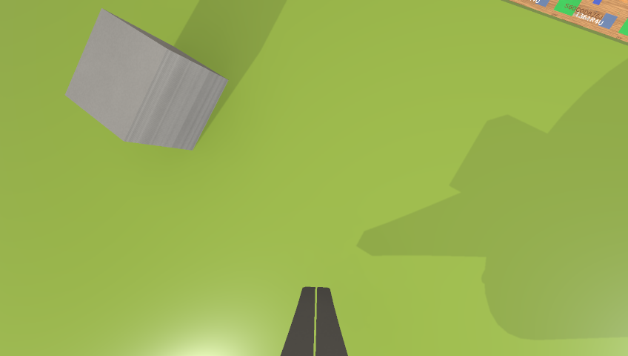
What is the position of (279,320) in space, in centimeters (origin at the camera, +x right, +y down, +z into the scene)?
(-1.5, 6.3, 14.5)

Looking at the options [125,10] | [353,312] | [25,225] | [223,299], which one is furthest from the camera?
[25,225]

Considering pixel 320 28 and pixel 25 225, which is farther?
pixel 25 225

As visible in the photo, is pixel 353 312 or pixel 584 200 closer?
pixel 584 200

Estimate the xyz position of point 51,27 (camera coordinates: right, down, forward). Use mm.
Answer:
(-158, -90, 196)

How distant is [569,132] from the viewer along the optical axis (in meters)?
0.110

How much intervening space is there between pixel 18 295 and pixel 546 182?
28.9 centimetres

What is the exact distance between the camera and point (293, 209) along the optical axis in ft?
0.470

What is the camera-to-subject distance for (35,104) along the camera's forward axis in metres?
0.200

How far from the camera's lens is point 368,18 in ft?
0.437

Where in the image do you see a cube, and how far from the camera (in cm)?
[144, 86], 12.2 cm

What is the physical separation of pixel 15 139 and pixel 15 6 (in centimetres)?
8.4

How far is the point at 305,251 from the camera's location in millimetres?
141

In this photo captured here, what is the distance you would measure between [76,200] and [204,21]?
12.5cm

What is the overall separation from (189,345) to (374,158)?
0.128 metres

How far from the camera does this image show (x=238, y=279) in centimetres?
15.2

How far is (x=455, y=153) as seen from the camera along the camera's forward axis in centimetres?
12.2

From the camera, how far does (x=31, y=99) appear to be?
20.2 centimetres
